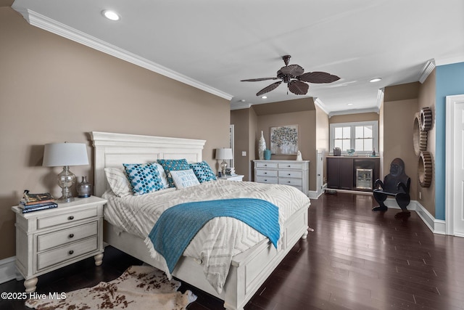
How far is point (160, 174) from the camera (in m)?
3.02
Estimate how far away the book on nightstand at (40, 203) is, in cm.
201.6
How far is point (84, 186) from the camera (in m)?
2.49
